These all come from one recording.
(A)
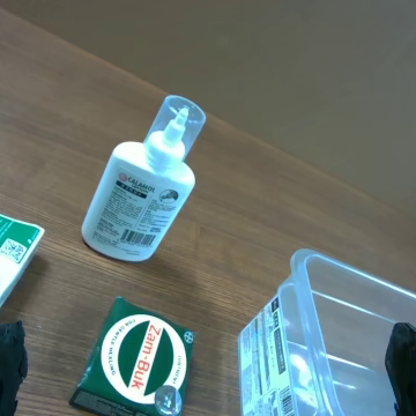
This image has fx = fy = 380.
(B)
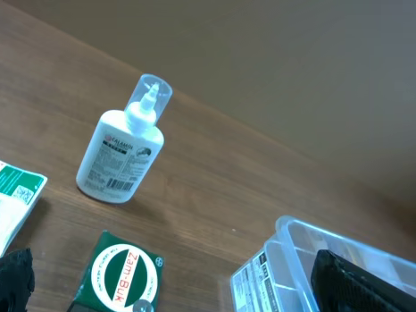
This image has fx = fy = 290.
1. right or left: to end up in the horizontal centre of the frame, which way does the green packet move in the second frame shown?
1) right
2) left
1
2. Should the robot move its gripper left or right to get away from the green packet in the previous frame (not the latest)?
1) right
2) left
1
